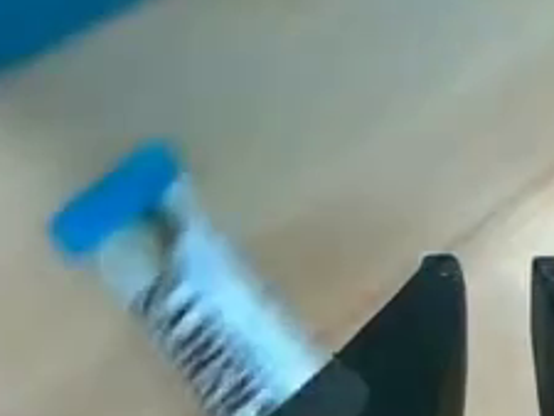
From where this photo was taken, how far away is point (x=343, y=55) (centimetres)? around 22.0 centimetres
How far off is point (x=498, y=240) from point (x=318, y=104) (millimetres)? around 62 millimetres
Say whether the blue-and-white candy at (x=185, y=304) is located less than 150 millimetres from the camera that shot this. no
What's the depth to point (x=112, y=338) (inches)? around 8.7 inches
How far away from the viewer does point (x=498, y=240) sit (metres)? around 0.216 metres
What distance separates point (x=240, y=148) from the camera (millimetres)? around 221 millimetres
